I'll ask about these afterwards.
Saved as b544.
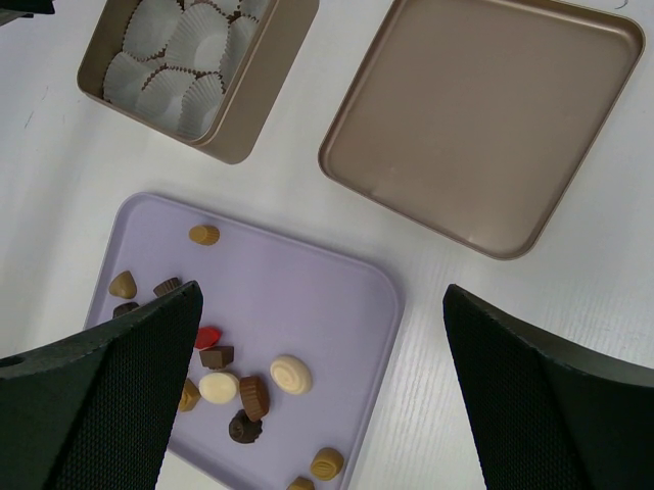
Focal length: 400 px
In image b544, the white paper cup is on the left.
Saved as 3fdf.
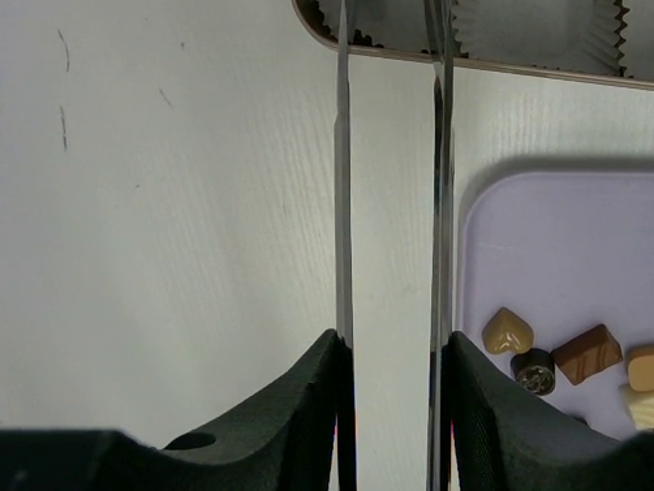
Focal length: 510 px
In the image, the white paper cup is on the right.
